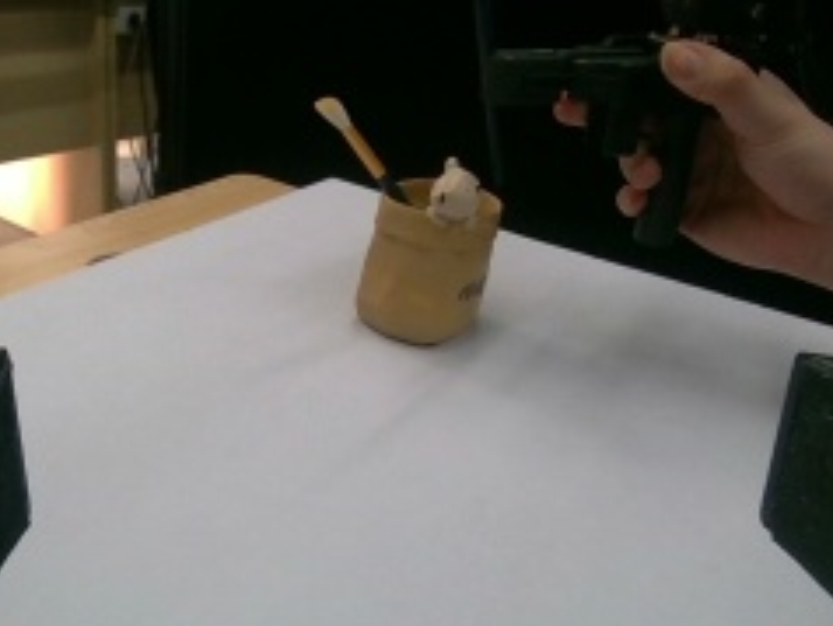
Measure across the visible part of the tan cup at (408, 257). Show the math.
Real size ~ 6.9 cm
Endpoints: (368, 247), (483, 276)
Apparent size = sqrt((483 - 368)**2 + (276 - 247)**2) = 119 px
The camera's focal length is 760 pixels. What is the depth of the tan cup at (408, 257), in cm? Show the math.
Distance from the camera = focal length * real size / apparent size = 760 * 6.9 / 119 = 44.1 cm
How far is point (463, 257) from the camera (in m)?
0.425
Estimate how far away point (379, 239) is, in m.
0.436
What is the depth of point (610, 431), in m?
0.391
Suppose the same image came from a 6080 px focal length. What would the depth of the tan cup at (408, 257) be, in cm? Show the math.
Distance from the camera = focal length * real size / apparent size = 6080 * 6.9 / 119 = 352.5 cm
